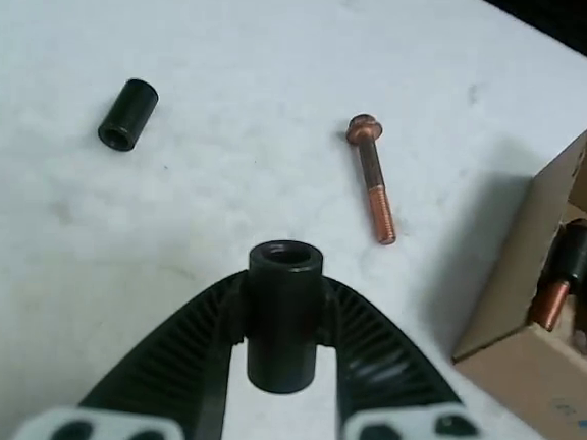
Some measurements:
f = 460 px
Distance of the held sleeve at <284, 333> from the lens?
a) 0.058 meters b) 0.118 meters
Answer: b)
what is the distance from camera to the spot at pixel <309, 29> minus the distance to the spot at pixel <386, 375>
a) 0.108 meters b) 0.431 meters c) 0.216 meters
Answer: c)
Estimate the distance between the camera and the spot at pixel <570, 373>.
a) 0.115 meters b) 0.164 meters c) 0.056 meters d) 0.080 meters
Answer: b)
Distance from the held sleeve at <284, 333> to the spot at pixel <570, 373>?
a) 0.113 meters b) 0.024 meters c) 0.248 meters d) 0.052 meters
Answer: a)
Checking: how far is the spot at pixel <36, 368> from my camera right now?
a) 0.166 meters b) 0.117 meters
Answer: a)
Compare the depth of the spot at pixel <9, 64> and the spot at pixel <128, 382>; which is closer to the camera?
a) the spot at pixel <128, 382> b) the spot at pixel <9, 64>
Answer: a)
